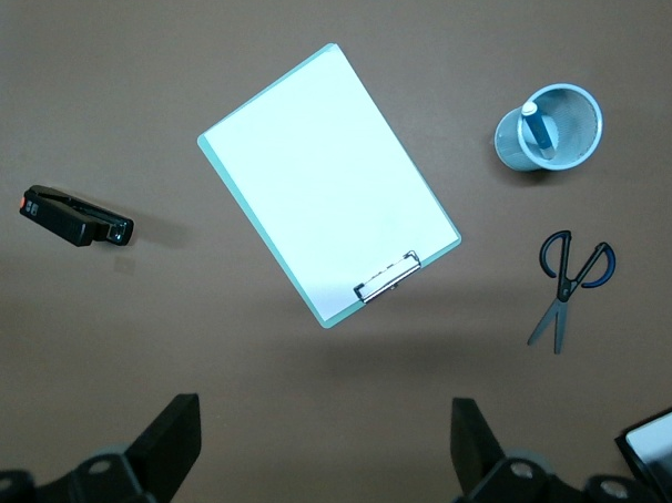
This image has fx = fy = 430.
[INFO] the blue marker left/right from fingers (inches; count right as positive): +7.5
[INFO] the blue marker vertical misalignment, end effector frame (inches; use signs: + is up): +6.7
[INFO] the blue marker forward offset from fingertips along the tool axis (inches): 11.4
